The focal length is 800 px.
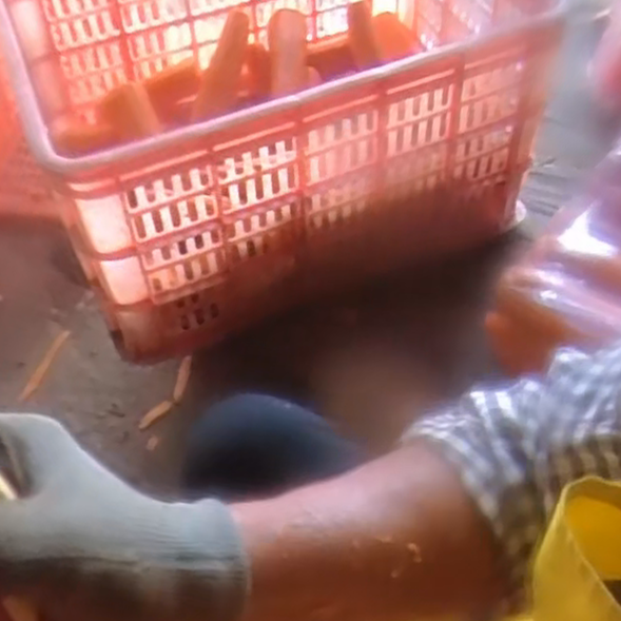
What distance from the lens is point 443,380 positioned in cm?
99.3

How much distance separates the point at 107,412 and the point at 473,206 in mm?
558

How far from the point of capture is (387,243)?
84.3 centimetres

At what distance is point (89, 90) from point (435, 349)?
0.504m

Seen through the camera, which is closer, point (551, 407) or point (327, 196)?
point (551, 407)

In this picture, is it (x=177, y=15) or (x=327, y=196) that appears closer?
(x=327, y=196)

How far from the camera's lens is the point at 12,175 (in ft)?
4.134

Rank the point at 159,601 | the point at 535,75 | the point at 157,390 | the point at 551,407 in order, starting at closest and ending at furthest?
the point at 159,601, the point at 551,407, the point at 535,75, the point at 157,390

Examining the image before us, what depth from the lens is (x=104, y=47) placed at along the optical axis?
34.88 inches

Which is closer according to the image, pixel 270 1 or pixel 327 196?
pixel 327 196

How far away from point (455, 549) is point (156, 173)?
41.7 centimetres

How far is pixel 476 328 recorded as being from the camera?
3.187 feet

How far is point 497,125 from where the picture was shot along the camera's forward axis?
78.2cm

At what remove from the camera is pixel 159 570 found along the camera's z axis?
259 millimetres

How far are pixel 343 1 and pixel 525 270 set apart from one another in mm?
476

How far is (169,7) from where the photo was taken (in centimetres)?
89.9

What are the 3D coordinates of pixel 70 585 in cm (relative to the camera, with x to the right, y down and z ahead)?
(-7.0, 8.0, 23.8)

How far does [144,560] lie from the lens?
25.5 centimetres

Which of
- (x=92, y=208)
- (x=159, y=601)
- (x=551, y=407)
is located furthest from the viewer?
(x=92, y=208)

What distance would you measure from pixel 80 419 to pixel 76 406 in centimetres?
1.9

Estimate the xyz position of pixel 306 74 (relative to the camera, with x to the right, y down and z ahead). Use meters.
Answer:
(-0.005, -0.299, 1.004)

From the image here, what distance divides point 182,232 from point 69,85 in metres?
0.307

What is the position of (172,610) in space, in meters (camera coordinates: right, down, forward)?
(-0.045, 0.097, 0.265)
